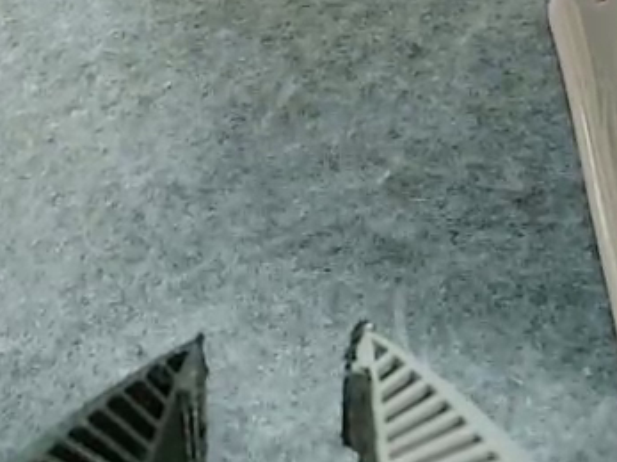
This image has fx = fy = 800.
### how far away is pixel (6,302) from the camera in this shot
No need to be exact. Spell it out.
Two hundred twenty-four millimetres.

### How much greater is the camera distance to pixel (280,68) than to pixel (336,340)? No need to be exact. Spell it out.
Fifty-four millimetres.

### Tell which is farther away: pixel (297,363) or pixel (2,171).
Pixel (2,171).

